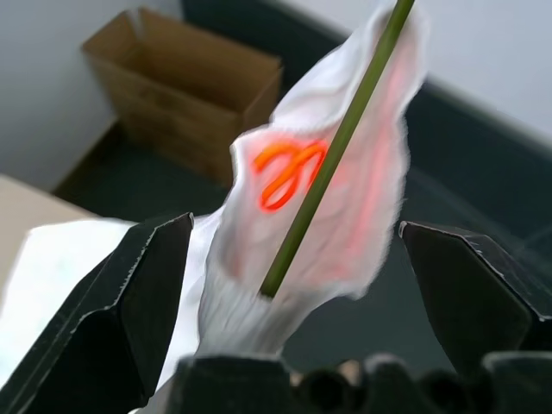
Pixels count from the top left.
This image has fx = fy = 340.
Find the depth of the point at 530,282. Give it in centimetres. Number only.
6
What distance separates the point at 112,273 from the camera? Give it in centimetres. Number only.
6
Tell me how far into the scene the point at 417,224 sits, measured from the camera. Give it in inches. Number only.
4
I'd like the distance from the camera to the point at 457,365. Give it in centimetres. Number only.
8
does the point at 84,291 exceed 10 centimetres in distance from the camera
no
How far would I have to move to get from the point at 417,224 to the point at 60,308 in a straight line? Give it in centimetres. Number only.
9
